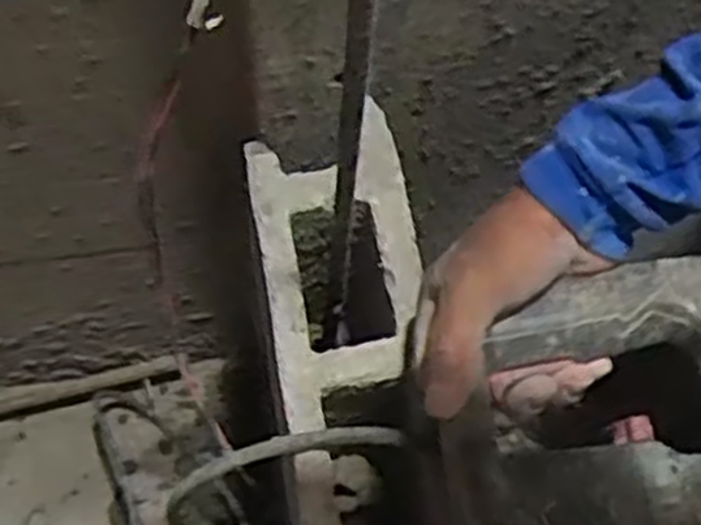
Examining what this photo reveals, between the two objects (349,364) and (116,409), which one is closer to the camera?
(349,364)

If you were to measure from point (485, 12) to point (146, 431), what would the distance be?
0.771 m

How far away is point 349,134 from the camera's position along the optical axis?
1.508ft

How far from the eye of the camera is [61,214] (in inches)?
32.92

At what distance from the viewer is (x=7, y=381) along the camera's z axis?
1.174m

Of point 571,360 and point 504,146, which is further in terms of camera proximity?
point 504,146

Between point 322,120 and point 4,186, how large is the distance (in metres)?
0.259

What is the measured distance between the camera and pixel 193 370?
120.9 centimetres

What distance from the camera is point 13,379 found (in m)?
1.174

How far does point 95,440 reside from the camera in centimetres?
120.1

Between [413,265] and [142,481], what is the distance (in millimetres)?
696

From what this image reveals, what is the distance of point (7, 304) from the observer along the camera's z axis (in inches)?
38.98

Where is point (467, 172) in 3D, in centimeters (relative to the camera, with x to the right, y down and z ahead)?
(9.0, -7.0, 78.4)

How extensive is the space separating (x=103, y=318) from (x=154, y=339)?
3.57 inches

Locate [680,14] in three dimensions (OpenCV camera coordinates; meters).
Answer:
(0.206, -0.155, 0.629)

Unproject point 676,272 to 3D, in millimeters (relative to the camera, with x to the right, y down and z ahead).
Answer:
(158, 5, 490)

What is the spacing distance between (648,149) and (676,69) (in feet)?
0.119

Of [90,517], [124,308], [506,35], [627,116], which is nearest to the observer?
[627,116]

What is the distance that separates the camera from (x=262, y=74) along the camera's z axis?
0.629 m

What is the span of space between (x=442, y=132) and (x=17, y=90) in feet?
0.950

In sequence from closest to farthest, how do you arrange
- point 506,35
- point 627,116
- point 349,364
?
point 627,116
point 349,364
point 506,35

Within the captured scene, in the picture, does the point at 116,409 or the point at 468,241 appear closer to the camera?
the point at 468,241

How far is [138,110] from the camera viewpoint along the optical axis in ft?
2.346
